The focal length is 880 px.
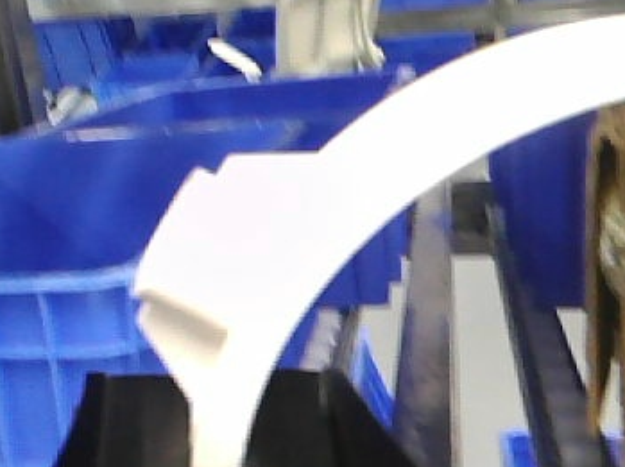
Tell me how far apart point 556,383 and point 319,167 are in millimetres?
547

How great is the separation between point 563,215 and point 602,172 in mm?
311

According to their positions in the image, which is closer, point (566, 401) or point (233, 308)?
point (233, 308)

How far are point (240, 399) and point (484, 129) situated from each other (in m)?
0.044

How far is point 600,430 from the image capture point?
1.799ft

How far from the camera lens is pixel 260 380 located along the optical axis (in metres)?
0.099

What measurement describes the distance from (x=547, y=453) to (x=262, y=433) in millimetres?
482

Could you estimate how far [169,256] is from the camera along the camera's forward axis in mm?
108

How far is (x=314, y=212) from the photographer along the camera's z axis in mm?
107

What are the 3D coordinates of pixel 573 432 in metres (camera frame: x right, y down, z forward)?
(0.154, 0.118, 0.558)

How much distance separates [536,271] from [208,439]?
2.285 ft

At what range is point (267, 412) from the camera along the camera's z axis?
0.104m

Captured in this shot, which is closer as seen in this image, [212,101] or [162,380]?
[162,380]

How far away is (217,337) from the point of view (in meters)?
0.101

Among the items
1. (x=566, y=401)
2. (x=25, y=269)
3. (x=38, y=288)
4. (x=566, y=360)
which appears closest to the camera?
(x=38, y=288)

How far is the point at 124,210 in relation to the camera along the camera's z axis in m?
0.744

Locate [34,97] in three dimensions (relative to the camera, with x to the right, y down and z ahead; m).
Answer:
(-0.340, -0.167, 1.049)

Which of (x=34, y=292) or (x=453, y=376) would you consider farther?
(x=453, y=376)

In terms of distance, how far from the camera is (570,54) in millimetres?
116

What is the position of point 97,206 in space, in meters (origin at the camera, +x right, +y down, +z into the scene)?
(-0.186, -0.023, 0.747)

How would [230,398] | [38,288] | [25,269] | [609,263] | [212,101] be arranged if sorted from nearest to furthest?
[230,398], [38,288], [609,263], [25,269], [212,101]

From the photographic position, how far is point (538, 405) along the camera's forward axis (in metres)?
0.601
